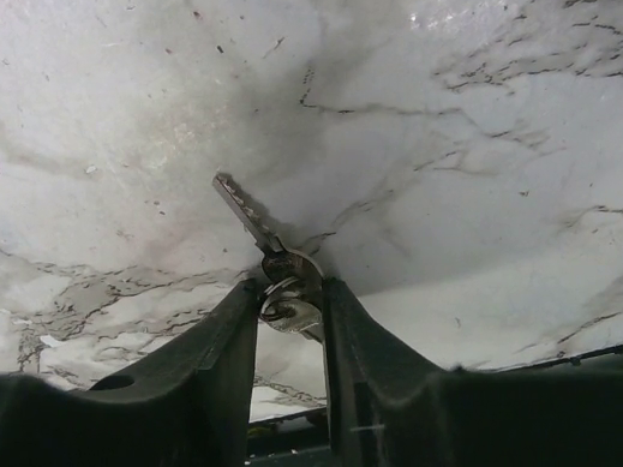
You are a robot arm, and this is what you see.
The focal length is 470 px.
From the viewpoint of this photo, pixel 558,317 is fifteen centimetres away.
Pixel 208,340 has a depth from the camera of ten centimetres.
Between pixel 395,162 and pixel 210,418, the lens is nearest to pixel 210,418.
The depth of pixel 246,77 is eleven centimetres.
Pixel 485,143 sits twelve centimetres from the camera.
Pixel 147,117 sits twelve centimetres from the camera.
